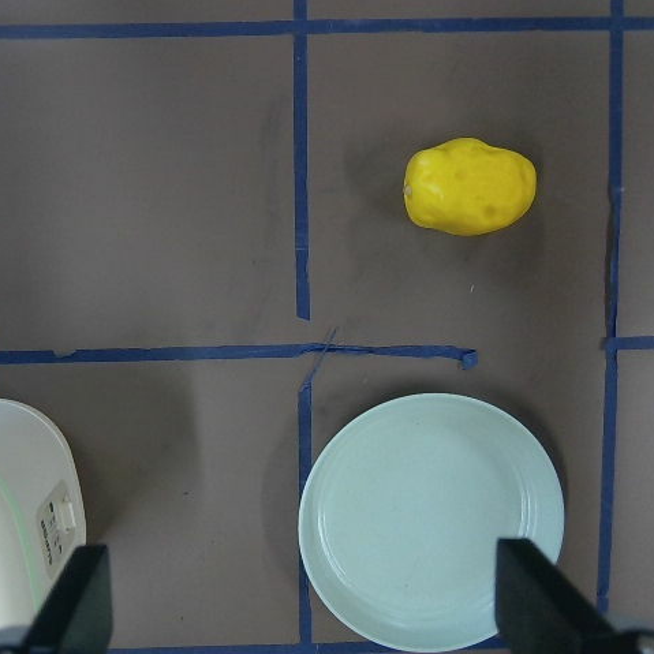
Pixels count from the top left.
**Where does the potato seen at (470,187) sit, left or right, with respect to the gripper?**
right

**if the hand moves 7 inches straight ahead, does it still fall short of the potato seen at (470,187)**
yep

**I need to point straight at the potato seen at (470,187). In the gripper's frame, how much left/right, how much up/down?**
5.2 inches right, 5.0 inches up

